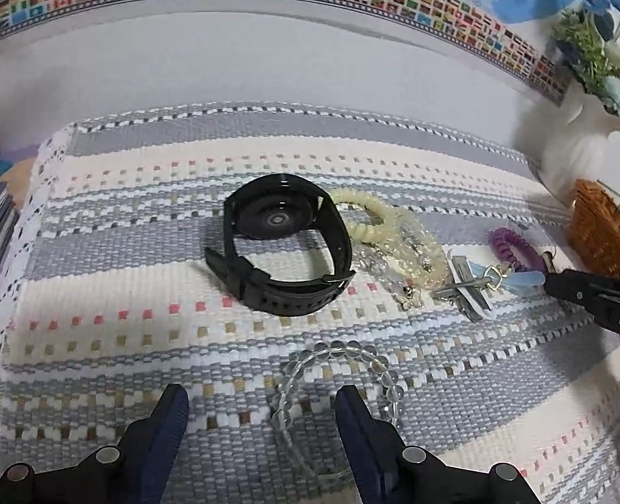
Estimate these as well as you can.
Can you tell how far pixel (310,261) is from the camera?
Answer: ~18 cm.
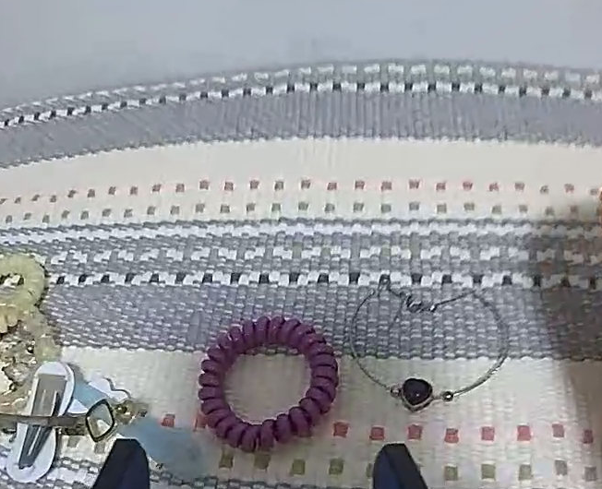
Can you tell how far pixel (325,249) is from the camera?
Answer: ~25 cm.
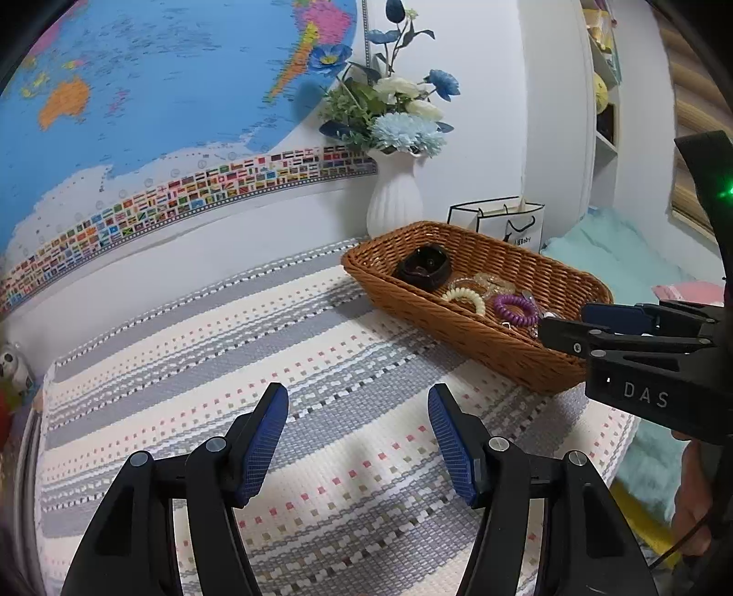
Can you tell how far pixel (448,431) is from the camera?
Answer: ~9 cm.
